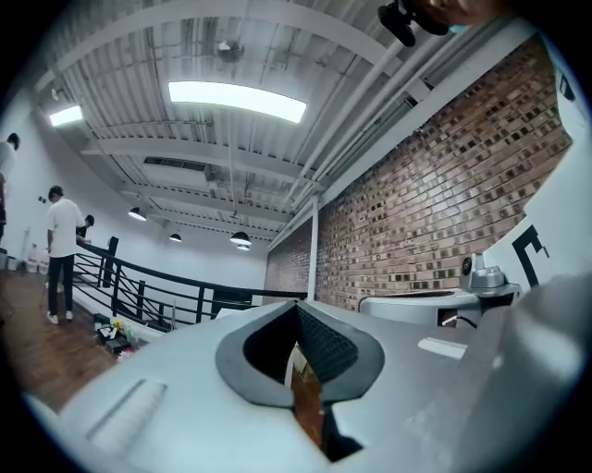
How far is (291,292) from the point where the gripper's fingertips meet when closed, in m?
2.016

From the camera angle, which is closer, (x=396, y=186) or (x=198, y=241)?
(x=396, y=186)

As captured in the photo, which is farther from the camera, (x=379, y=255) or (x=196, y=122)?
(x=196, y=122)

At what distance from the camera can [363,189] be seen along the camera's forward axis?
4.742ft

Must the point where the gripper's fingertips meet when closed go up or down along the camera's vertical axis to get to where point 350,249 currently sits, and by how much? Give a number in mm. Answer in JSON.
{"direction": "down", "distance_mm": 102}

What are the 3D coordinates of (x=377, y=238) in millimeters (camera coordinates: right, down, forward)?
(743, 25, 1179)

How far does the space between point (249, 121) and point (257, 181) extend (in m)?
1.343

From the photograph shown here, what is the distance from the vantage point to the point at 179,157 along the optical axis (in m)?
1.678

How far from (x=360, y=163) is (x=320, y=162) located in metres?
0.782

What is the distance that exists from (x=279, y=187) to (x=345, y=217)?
5.783 ft

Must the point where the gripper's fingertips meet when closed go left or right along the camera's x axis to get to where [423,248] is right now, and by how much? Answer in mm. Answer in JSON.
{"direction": "right", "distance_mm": 863}

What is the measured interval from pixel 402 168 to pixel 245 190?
260.4cm

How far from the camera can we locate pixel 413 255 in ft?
2.750

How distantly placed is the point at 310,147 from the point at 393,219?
5.263ft

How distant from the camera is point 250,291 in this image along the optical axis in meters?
1.775

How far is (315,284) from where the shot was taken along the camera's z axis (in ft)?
6.911

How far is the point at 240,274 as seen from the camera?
5.537 m

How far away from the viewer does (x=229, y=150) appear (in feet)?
5.053

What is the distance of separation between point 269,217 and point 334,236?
244.2 cm

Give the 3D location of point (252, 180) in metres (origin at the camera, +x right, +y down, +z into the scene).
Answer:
(-0.903, -1.163, 2.760)

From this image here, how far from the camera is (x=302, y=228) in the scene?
3098 millimetres

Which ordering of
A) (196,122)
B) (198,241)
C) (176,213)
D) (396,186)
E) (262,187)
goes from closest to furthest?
(396,186) → (196,122) → (262,187) → (176,213) → (198,241)

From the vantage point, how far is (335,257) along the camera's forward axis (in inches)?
69.71

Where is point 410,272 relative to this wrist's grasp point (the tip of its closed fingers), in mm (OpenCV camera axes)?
(808, 205, 723)

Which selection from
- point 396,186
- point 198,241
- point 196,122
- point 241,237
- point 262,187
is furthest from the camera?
point 198,241

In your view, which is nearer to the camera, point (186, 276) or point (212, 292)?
point (186, 276)

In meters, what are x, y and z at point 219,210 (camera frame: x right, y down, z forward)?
(-2.060, -0.701, 3.491)
